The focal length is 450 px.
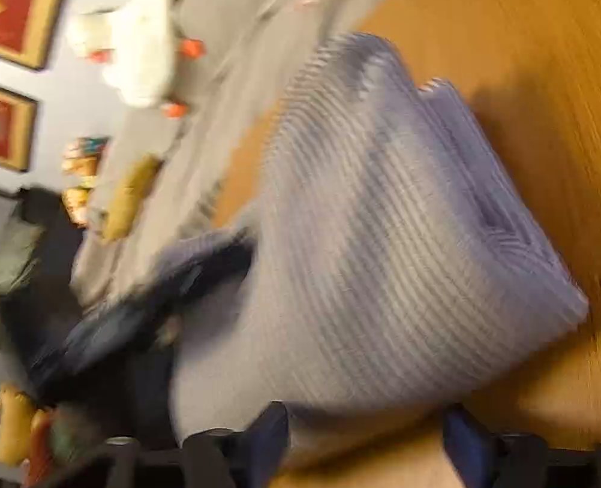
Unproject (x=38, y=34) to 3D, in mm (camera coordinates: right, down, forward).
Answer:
(-1197, -974, 1608)

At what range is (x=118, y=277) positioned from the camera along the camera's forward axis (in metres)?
1.960

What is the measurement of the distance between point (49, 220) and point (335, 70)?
2.970 m

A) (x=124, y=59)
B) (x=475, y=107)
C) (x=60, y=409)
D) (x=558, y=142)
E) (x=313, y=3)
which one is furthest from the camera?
(x=124, y=59)

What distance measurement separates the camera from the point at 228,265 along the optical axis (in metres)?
0.228

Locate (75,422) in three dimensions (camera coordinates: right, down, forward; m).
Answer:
(-0.154, 0.110, 0.255)

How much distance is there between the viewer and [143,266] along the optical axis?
1538 millimetres

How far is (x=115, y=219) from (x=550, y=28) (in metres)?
1.991

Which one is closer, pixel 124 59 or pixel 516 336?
pixel 516 336

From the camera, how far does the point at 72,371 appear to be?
0.236 m

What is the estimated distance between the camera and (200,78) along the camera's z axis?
154.0 cm

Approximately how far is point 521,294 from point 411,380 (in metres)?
0.047

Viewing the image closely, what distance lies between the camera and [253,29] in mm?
1335

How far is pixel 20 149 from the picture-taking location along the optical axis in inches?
89.55

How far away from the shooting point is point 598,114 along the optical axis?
0.153 meters

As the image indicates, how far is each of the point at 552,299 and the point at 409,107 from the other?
69 millimetres

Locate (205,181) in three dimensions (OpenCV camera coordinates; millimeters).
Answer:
(-241, -159, 1114)

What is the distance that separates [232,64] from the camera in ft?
4.459

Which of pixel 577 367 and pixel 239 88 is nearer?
pixel 577 367

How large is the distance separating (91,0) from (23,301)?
69.74 inches

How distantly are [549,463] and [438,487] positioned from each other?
3.80 inches

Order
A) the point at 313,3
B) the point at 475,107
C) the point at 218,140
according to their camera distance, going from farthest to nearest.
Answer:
the point at 218,140
the point at 313,3
the point at 475,107

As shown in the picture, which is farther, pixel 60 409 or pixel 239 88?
pixel 239 88
